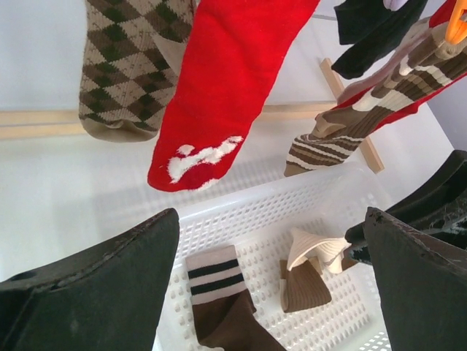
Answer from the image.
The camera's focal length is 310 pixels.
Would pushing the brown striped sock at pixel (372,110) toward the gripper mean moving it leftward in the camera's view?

Yes.

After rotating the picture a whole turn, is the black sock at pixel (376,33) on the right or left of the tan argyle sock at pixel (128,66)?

Right.

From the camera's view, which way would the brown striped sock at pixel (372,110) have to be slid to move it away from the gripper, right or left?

Right.

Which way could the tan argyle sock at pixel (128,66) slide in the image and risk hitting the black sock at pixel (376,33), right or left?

Right.

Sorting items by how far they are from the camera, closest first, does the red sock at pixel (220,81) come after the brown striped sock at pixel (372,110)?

No.

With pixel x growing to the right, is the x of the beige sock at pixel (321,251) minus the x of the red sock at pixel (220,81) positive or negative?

Positive.

